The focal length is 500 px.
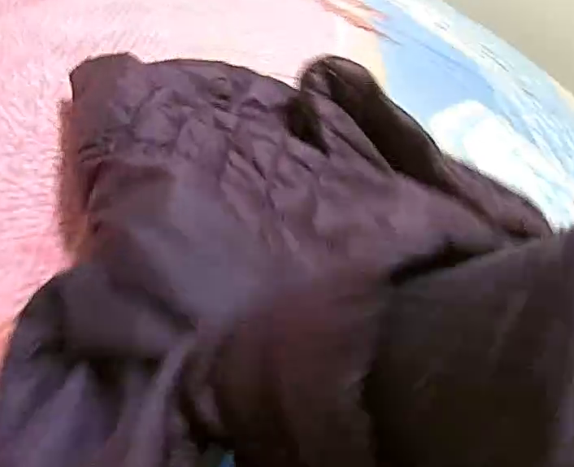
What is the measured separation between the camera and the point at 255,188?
23.9 centimetres

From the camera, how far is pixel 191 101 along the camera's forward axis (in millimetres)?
265

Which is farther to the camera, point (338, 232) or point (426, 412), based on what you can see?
point (338, 232)

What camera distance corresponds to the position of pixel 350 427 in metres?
0.097

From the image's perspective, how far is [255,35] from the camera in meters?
0.458

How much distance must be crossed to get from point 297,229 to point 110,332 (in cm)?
10.2

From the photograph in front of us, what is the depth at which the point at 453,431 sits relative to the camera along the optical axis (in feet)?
0.279

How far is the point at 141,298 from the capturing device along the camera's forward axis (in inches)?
6.36

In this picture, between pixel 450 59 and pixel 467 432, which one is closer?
pixel 467 432

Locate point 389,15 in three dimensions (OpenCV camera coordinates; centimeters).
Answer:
(16.3, -38.2, 78.7)

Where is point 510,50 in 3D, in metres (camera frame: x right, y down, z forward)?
(0.626, -0.558, 1.279)

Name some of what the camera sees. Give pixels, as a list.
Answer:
- dark purple jacket (269, 277)

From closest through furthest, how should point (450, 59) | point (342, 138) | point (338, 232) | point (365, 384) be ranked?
point (365, 384) < point (338, 232) < point (342, 138) < point (450, 59)

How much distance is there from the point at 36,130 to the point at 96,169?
64mm

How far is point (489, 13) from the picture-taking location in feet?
6.416

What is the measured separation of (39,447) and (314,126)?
0.717 ft

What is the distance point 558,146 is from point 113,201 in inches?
33.26

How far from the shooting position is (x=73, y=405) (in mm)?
144
